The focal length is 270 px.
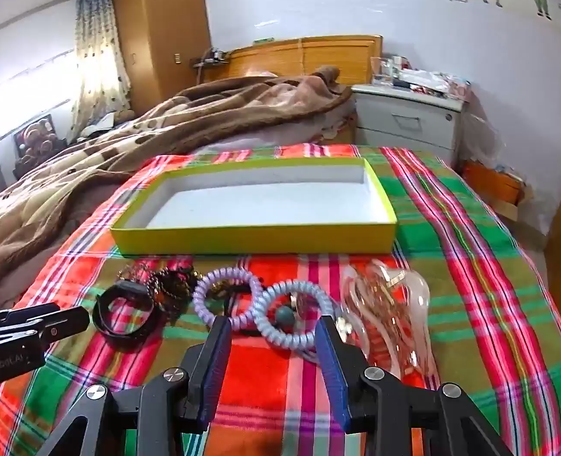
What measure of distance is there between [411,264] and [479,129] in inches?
41.41

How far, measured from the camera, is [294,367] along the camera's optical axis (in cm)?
14.4

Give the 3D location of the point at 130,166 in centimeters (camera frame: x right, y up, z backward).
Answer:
(-35.3, 15.5, -55.3)

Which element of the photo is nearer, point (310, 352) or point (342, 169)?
point (310, 352)

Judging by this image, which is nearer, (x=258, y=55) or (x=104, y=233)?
(x=104, y=233)

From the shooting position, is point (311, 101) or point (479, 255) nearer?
point (479, 255)

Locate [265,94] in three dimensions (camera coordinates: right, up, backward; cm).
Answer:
(-6.2, 61.0, -109.9)

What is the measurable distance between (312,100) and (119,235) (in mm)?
824

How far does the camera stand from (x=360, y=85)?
863mm

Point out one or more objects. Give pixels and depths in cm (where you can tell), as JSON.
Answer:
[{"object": "shallow yellow-green box", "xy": [255, 236], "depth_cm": 22.5}, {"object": "black band", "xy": [122, 314]}]

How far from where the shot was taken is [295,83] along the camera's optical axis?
1.09m

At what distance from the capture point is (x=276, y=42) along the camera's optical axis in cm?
137.8

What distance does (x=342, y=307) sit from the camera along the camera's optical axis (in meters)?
0.17

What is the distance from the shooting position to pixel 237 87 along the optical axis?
134.9 cm

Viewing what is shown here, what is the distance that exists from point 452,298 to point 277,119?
2.175 ft

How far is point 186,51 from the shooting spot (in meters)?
1.70

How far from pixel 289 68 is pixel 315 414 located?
1673 millimetres

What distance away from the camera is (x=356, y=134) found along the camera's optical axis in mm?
955
